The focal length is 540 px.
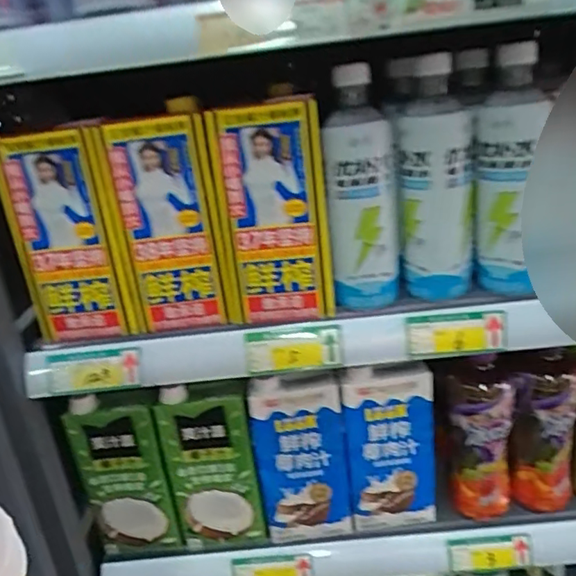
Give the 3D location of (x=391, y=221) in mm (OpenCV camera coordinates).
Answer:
(96, -62, 500)

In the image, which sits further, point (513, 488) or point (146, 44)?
point (513, 488)

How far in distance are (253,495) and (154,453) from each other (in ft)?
0.404

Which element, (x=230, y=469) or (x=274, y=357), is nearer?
(x=274, y=357)

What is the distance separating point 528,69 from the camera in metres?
0.441

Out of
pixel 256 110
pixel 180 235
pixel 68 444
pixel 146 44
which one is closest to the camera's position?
pixel 146 44

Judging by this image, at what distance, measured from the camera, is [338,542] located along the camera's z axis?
630 millimetres

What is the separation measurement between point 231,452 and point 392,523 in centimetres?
21.2

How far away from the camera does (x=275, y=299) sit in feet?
1.698

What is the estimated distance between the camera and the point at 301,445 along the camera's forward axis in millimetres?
593

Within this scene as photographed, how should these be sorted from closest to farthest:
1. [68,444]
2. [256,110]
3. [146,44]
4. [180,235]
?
1. [146,44]
2. [256,110]
3. [180,235]
4. [68,444]

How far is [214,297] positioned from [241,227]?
0.075 m

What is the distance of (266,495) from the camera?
2.026 ft

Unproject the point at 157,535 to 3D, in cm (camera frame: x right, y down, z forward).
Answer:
(-15.2, 28.7, 62.6)

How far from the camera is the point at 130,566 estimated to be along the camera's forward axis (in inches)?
24.88

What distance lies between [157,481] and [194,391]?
4.55 inches

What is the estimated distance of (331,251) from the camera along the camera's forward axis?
1.660 feet

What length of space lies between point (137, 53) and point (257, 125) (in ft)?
0.374

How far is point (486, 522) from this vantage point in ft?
2.036

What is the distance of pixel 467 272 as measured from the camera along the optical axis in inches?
20.11

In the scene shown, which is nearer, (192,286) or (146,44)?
(146,44)

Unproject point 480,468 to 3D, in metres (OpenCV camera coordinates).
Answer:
(0.213, 0.199, 0.597)

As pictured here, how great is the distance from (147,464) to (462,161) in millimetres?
449
